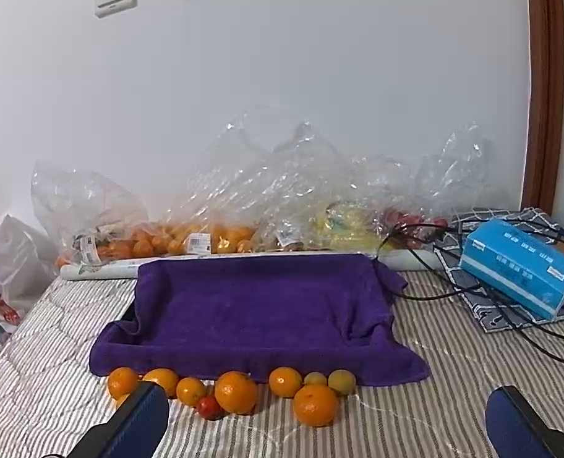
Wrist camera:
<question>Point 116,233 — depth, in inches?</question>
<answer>26.8 in</answer>
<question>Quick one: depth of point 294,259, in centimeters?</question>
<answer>56.2 cm</answer>
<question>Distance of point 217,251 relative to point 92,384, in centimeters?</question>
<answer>30.6 cm</answer>
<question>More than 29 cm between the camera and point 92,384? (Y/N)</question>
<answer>Y</answer>
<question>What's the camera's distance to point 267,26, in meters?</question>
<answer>0.603 m</answer>
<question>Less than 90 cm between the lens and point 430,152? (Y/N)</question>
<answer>Y</answer>
